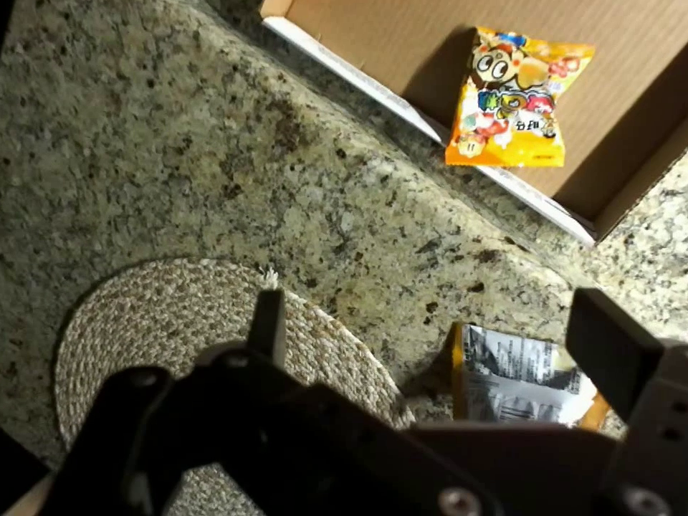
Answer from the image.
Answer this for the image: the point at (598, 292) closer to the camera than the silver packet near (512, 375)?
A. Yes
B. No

A.

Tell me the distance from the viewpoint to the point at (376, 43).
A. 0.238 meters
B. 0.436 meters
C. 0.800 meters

B.

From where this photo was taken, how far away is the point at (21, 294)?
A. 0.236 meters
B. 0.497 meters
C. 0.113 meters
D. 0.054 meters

B.

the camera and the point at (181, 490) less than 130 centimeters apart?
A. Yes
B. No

A.

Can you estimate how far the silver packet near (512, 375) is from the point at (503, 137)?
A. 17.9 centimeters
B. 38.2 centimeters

A.

